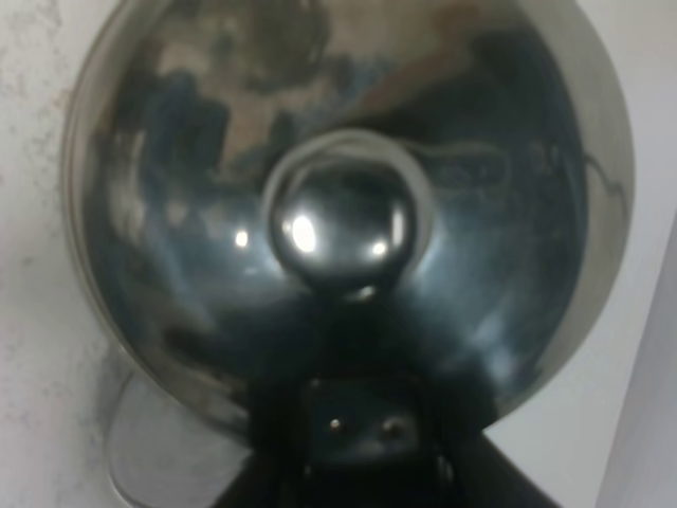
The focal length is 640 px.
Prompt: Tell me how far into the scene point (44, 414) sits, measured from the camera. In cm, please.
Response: Its depth is about 20.2 centimetres.

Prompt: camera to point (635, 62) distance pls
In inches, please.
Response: Roughly 13.9 inches from the viewpoint.

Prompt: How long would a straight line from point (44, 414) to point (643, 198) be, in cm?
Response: I get 38.0 centimetres.

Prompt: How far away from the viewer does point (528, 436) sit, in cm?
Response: Depth: 45.7 centimetres.

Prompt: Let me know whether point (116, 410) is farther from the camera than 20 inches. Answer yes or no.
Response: no

